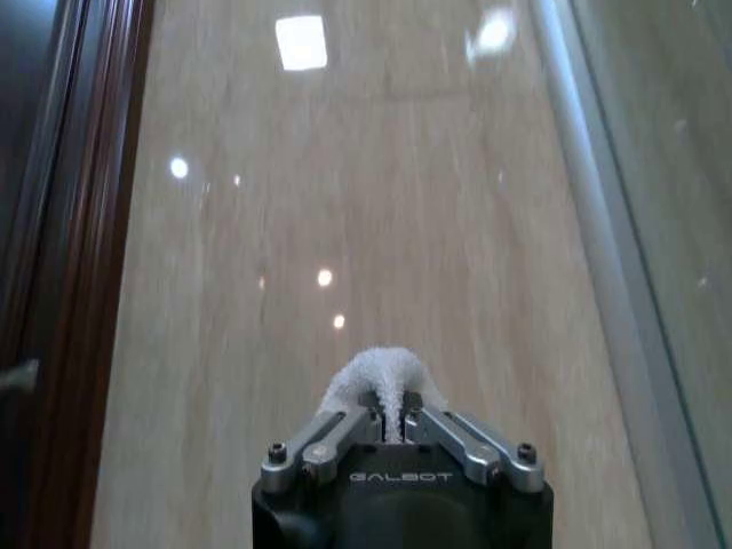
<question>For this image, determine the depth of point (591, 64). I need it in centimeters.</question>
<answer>~42.5 cm</answer>
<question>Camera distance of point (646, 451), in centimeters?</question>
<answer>~33.3 cm</answer>
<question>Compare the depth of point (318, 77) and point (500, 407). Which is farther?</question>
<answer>Point (318, 77)</answer>
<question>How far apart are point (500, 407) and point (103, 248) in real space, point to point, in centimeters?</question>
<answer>~42.2 cm</answer>
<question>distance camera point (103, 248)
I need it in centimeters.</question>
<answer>~38.5 cm</answer>
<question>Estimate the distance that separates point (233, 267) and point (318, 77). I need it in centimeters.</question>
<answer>~21.1 cm</answer>
